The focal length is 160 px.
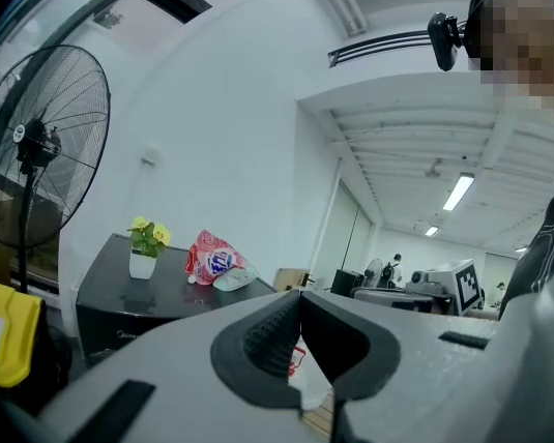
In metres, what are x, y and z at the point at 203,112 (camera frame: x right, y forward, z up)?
(-0.504, 0.866, 0.711)

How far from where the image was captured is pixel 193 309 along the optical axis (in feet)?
1.055

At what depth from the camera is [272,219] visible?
1464 mm

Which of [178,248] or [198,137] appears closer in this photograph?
[178,248]

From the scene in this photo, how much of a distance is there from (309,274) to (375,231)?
11.376 feet

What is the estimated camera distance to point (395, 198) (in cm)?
299.2

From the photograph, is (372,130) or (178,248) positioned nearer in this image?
(178,248)

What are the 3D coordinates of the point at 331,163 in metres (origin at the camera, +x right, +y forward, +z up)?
(0.772, 2.044, 0.839)

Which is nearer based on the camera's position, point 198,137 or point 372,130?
point 198,137

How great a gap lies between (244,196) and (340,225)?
7.224 feet

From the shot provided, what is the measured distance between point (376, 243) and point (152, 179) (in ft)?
18.160

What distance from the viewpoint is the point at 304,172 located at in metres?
1.659

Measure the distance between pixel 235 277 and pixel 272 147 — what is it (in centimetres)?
117.2

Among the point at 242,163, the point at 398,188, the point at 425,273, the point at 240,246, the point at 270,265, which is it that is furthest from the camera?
the point at 398,188

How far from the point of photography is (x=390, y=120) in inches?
51.87

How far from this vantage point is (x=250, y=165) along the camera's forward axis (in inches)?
47.05

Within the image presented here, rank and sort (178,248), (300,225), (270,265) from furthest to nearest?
1. (300,225)
2. (270,265)
3. (178,248)

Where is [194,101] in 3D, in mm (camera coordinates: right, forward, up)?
(-554, 804, 756)

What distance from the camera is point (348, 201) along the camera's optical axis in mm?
2974

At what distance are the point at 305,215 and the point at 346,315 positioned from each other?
5.815 ft

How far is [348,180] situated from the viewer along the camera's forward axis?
2.670m

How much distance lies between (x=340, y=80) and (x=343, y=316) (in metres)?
1.734

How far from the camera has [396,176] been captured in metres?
2.254
